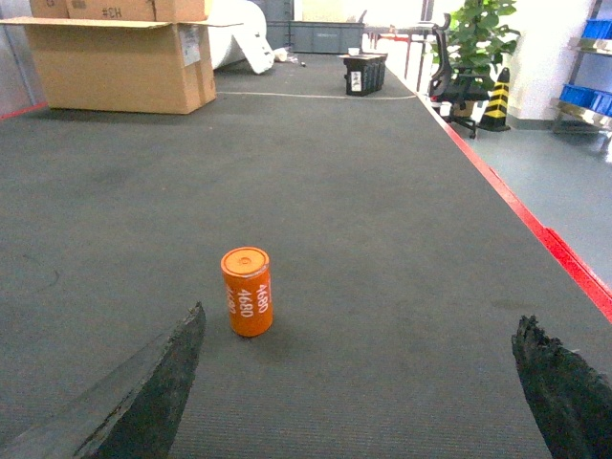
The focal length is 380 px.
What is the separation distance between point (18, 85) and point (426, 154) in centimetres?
126.5

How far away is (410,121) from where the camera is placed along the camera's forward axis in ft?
3.801

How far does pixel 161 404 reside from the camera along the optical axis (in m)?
0.078

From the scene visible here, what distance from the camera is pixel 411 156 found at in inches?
35.22

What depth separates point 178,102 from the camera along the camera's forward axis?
1.148 m

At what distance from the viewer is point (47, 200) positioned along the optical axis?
657mm

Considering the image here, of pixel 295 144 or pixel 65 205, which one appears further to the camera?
pixel 295 144

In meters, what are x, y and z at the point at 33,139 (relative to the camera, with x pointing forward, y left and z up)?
(0.939, 0.687, 0.244)

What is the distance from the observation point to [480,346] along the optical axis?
1.277 feet

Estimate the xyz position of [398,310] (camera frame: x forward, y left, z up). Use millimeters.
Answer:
(432, -95, -81)

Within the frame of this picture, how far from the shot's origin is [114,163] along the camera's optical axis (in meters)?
0.815

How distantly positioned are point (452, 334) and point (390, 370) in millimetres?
88

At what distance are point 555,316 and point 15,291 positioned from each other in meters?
0.618

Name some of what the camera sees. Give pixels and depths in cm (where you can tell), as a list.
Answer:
- metal shelf [573, 110]
- orange cap [246, 292]: 35.7 cm
- potted plant [476, 43]

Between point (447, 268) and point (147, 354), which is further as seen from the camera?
point (447, 268)

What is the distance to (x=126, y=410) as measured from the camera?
2.62 inches

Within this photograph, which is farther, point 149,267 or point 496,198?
point 496,198

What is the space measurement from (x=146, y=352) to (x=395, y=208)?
1.979 feet
